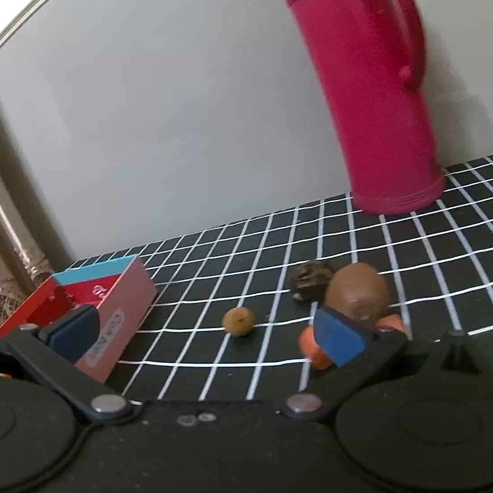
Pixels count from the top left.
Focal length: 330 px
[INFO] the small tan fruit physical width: 2.9 cm.
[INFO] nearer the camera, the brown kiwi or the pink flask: The brown kiwi.
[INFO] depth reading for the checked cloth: 19.7 cm.
